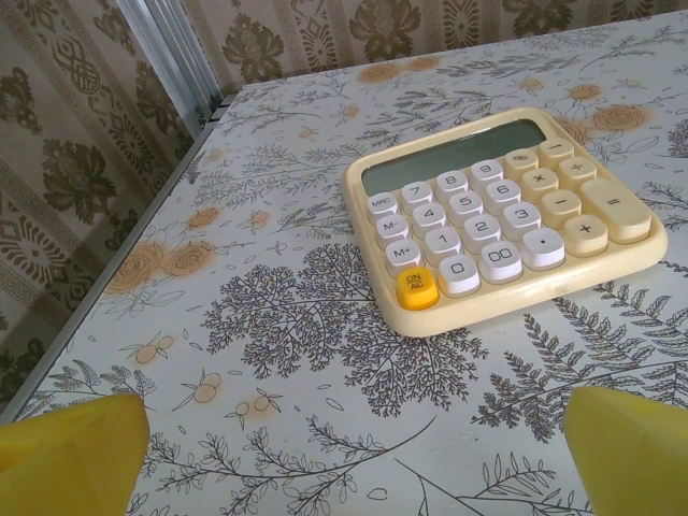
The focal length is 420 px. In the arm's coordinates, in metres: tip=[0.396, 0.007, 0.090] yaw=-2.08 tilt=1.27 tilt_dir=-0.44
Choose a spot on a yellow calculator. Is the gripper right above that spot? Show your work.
Yellow calculator: pixel (505, 215)
Going straight down, the gripper lands at: (401, 507)
Error right in the image ≈ 0.062 m
Error up in the image ≈ 0.106 m
Image right, in the arm's axes = (cos(yaw), sin(yaw)) = (cos(-2.08), sin(-2.08)) = (-0.487, -0.873)
Image up, in the arm's axes = (-sin(yaw), cos(yaw)) = (0.873, -0.487)
Move = error right × image right + error up × image up = 0.062 × (-0.487, -0.873) + 0.106 × (0.873, -0.487) = (0.062, -0.106) m
New position = tip + move = (0.396, 0.007) + (0.062, -0.106) = (0.458, -0.099) m
Distance to move = √(0.062² + (-0.106)²) = 0.123 m
Lined up (within 0.02 m)? 0.123 ≥ 0.02, so no
